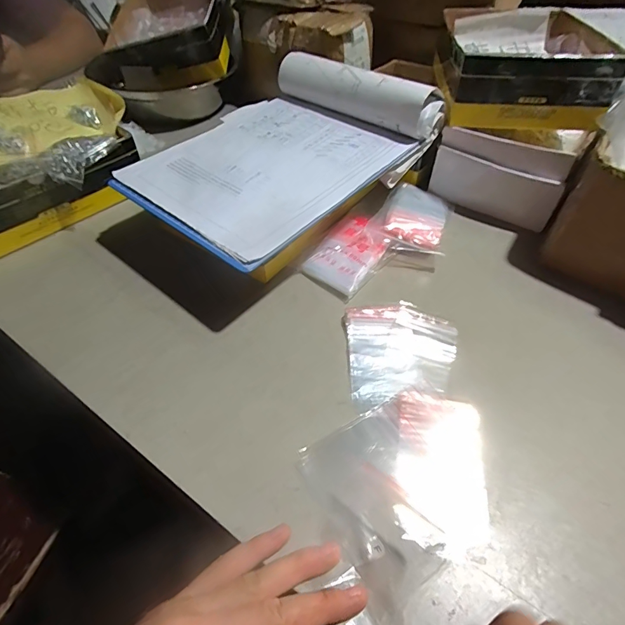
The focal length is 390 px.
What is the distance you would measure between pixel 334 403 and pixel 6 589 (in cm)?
49.4

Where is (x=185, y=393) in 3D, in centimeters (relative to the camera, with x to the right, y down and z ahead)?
(-11.1, 7.1, 34.1)

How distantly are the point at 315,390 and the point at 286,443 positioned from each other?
0.054 metres

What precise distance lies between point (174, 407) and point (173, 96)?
1.771 feet

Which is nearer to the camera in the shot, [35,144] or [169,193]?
[169,193]

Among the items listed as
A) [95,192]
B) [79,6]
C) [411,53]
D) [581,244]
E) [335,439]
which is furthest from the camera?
[79,6]

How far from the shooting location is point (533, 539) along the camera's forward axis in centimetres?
26.4

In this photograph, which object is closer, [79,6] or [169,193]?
[169,193]

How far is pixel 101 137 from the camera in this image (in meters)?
0.475

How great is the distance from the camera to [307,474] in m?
0.290

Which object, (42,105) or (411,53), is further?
(411,53)

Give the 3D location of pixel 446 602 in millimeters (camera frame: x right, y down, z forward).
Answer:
(82, 178, 240)

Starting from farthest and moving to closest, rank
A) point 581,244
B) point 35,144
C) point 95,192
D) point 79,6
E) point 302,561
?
point 79,6 → point 95,192 → point 35,144 → point 581,244 → point 302,561

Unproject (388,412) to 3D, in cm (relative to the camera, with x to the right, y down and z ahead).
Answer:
(6.2, 8.2, 32.1)

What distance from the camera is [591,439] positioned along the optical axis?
32.0 cm

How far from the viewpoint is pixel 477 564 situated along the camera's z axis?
0.252m

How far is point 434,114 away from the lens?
0.453m

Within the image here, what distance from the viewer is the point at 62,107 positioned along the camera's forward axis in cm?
53.3

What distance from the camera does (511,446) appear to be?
0.308m

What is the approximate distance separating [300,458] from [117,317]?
23.6 centimetres

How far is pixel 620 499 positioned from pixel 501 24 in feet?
2.122

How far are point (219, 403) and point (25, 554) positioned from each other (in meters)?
0.412

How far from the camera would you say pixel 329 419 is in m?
0.323
